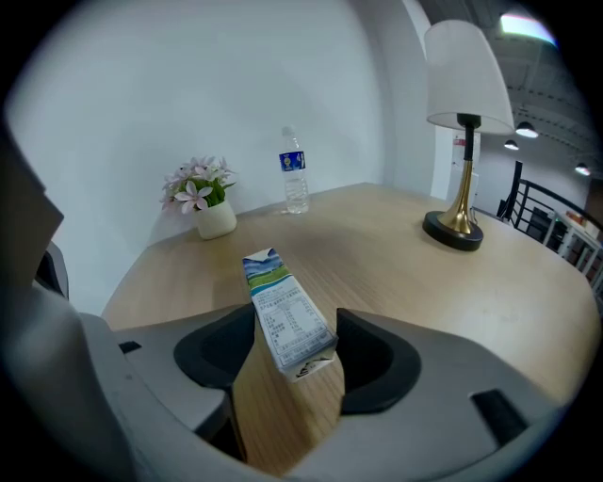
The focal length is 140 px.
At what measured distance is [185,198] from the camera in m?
0.243

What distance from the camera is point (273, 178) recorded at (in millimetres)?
486

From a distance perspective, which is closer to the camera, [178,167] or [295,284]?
[295,284]

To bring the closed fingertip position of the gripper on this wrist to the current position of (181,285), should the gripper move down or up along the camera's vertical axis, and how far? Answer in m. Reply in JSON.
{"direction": "down", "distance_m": 0.025}

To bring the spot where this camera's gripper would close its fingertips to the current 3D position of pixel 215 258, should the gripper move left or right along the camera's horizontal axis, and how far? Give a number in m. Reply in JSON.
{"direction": "left", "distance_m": 0.155}

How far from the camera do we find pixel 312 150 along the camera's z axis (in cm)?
50.3

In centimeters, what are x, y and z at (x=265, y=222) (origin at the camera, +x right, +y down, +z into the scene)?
(-9.0, -4.2, 36.6)

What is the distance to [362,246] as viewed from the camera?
222 mm

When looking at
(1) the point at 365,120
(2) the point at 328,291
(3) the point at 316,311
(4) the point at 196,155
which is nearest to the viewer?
(3) the point at 316,311

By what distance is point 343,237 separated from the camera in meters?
0.253

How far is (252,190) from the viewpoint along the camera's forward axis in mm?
469

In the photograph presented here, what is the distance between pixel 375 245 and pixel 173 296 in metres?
0.334

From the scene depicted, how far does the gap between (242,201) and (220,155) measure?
170mm

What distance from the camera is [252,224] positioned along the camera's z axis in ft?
1.207

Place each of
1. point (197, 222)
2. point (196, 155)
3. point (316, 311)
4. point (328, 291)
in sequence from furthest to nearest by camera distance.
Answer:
point (196, 155) > point (197, 222) > point (328, 291) > point (316, 311)

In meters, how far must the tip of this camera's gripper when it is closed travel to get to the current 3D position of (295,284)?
0.018

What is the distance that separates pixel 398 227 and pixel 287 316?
0.919ft

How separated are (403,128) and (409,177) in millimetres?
292

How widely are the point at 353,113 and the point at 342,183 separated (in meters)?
0.341

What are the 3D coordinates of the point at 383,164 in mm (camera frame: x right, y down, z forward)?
(494, -435, 703)

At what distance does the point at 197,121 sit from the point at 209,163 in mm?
214

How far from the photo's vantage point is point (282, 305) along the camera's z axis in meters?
0.094

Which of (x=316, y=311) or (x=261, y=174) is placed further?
(x=261, y=174)

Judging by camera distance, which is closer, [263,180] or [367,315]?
[367,315]

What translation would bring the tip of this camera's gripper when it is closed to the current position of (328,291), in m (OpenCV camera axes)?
(0.041, 0.008, 0.050)

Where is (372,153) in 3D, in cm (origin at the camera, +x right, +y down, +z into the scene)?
(38.8, -44.9, 63.8)

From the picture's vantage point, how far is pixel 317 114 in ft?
1.470
